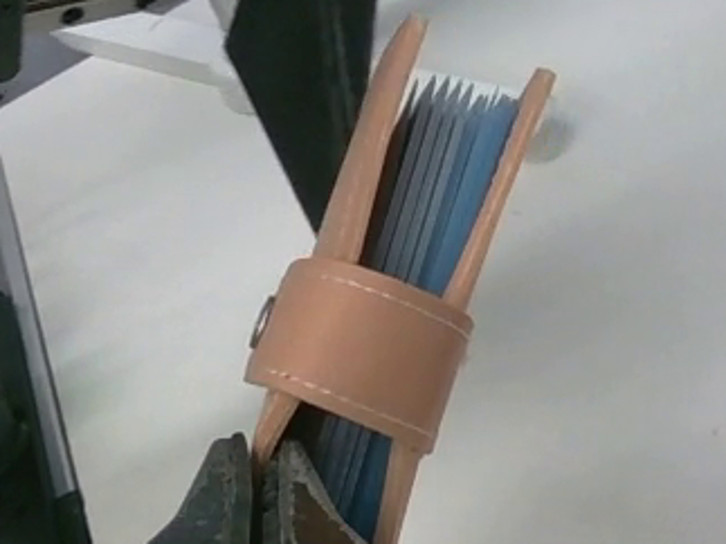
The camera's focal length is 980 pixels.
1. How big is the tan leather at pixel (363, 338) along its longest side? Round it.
about 0.03m
